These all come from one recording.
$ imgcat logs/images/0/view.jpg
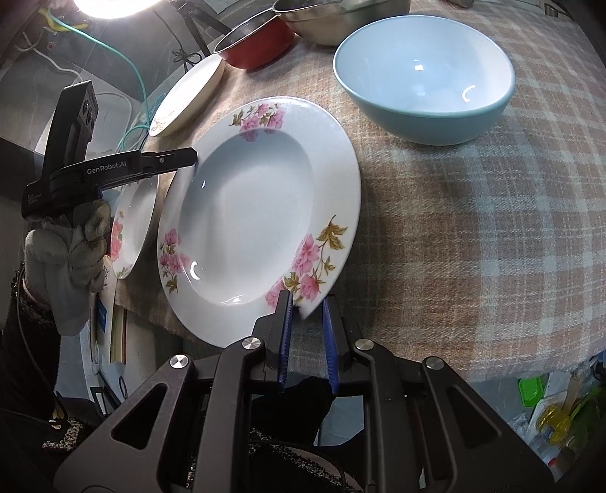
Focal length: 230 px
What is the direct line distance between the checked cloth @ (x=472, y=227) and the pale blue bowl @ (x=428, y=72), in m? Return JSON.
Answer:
{"result_m": 0.113}
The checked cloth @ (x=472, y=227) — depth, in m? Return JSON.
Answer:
{"result_m": 0.111}
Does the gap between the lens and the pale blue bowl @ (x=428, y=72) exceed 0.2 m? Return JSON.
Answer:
{"result": false}
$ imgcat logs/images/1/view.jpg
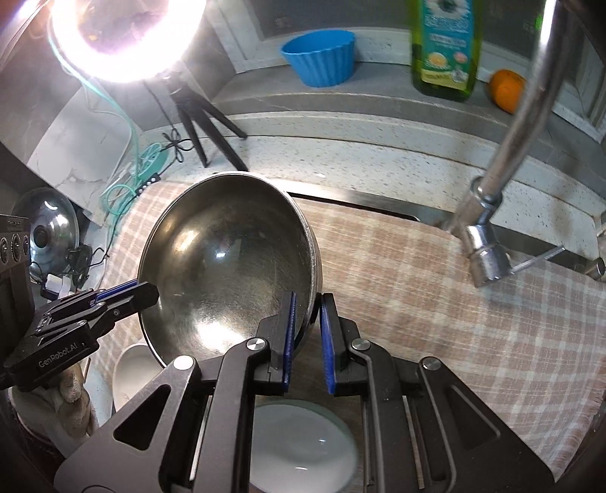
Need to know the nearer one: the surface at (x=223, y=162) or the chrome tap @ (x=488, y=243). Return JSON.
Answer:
{"result": "chrome tap @ (x=488, y=243)"}
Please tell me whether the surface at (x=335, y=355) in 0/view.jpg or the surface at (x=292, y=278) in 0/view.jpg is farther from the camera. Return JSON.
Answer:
{"result": "surface at (x=292, y=278) in 0/view.jpg"}
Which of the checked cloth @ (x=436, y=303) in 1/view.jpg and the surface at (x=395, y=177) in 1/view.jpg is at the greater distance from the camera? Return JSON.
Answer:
{"result": "surface at (x=395, y=177) in 1/view.jpg"}
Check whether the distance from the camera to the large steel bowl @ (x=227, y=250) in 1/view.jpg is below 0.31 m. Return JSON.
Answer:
{"result": true}
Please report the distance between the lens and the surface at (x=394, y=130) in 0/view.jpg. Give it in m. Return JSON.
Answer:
{"result_m": 0.109}
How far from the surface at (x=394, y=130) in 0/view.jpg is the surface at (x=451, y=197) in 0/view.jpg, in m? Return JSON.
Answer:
{"result_m": 0.054}
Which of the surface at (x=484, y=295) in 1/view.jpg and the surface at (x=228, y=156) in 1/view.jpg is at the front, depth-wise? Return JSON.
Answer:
{"result": "surface at (x=484, y=295) in 1/view.jpg"}
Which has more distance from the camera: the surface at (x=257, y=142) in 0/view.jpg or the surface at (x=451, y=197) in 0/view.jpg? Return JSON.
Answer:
{"result": "surface at (x=257, y=142) in 0/view.jpg"}
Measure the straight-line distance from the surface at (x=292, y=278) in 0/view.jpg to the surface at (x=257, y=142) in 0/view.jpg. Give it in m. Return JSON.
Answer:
{"result_m": 0.117}
